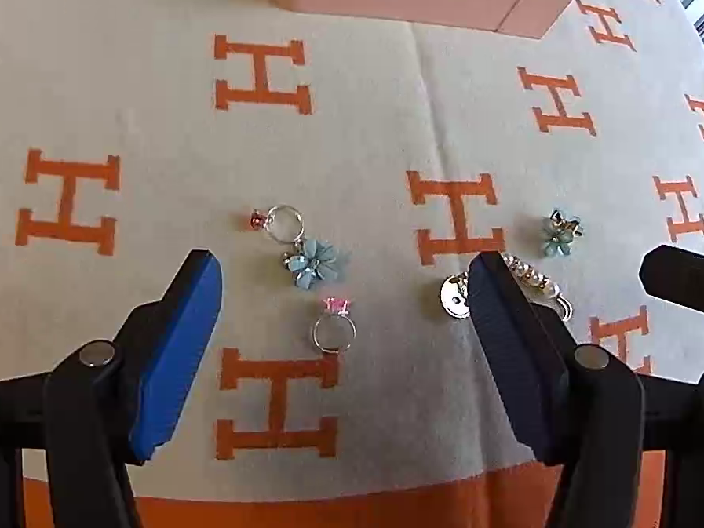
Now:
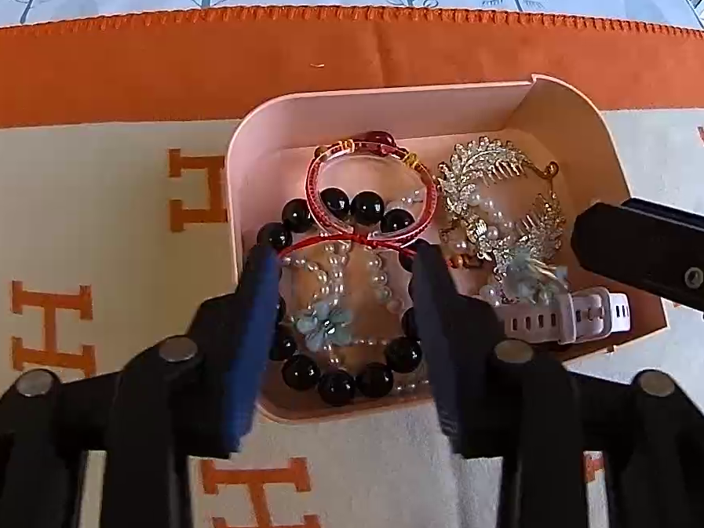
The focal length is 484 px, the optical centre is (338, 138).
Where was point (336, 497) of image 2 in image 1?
[326, 74]
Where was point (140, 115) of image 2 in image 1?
out of view
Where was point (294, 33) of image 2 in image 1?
out of view
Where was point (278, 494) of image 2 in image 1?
[277, 64]
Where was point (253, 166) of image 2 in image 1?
out of view
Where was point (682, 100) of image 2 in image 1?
out of view
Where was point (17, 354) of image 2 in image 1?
out of view
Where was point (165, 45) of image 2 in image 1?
out of view
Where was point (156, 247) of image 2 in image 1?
out of view
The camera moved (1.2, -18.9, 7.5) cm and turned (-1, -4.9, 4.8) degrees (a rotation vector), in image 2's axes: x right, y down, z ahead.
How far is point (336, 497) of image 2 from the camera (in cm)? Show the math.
Same point in image 1: (326, 74)
Lens distortion: too large to triangulate
Depth by eye ≈ 16.5 cm
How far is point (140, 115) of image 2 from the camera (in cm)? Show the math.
Same point in image 1: out of view, so can't triangulate
Depth by eye ≈ 24.0 cm
